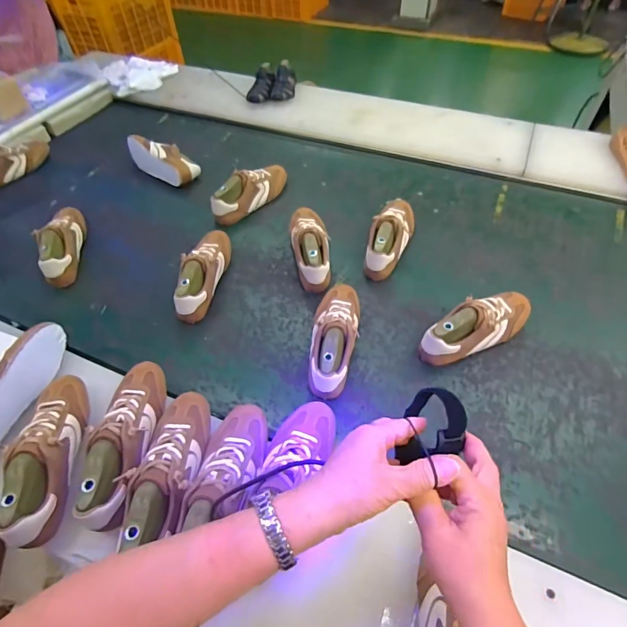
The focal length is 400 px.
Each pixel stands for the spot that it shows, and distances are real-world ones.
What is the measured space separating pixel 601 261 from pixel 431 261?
0.381 meters

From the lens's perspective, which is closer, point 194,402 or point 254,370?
point 194,402

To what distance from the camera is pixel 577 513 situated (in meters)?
0.573

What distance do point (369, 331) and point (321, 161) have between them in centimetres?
58.3

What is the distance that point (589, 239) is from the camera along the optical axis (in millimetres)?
925

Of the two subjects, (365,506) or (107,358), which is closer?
(365,506)

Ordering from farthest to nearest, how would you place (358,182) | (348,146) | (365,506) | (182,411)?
(348,146)
(358,182)
(182,411)
(365,506)

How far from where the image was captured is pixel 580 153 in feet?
3.437

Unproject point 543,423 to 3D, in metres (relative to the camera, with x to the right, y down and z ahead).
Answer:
(0.377, 0.180, 0.658)

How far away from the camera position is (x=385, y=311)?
2.667 feet

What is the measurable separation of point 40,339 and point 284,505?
554 mm

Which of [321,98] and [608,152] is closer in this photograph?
[608,152]

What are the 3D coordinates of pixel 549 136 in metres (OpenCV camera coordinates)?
(0.642, -0.482, 1.090)

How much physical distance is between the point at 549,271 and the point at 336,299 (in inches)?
18.82

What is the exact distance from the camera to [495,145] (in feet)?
3.517

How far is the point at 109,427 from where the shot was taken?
0.535 m

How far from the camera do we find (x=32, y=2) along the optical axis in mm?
1341

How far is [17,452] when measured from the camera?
521mm

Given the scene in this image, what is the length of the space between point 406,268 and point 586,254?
0.414 meters

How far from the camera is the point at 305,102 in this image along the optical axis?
49.86 inches

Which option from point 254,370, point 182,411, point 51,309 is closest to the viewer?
point 182,411

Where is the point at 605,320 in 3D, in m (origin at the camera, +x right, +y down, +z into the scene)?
(0.577, 0.014, 0.792)

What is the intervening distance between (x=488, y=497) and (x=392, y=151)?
40.90 inches
